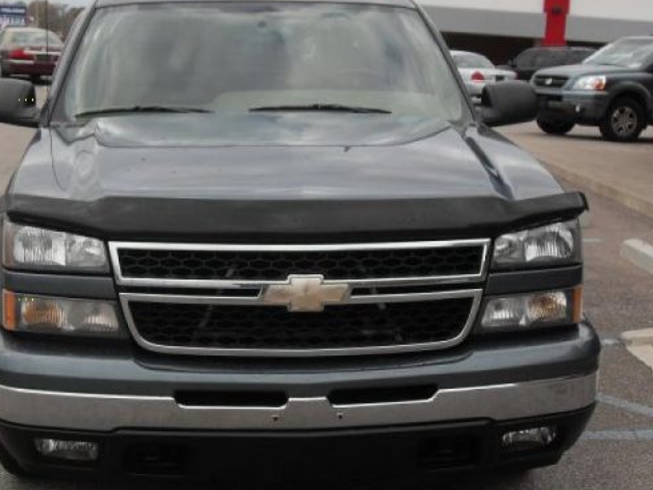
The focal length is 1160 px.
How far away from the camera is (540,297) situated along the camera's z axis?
3602 mm

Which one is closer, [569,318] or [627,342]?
[569,318]

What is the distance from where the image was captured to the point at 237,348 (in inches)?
134

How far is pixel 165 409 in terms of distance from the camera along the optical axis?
3.29 meters

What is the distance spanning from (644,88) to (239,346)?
16113 mm

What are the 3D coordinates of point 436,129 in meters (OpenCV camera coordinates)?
(0.42, -0.44, 4.46)

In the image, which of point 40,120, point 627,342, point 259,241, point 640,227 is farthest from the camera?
point 640,227

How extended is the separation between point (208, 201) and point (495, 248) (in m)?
0.88

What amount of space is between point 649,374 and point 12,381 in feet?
11.4

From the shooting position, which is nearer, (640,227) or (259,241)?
(259,241)

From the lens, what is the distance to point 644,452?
4.70 meters

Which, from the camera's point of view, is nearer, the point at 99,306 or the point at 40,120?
the point at 99,306

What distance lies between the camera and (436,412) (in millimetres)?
3391

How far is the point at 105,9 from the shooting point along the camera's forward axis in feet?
17.3

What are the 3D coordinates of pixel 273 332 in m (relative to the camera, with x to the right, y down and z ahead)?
(-0.15, 0.26, 3.40)

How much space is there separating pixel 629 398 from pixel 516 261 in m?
2.13

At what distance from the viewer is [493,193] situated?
362cm

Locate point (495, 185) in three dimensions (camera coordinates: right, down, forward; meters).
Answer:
(0.54, -0.19, 3.71)

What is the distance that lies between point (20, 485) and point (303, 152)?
1.58 m

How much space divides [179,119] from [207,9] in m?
0.92

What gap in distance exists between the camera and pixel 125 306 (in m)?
3.38

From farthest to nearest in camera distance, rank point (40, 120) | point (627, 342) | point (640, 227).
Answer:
point (640, 227) > point (627, 342) > point (40, 120)

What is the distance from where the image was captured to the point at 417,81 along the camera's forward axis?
501 cm
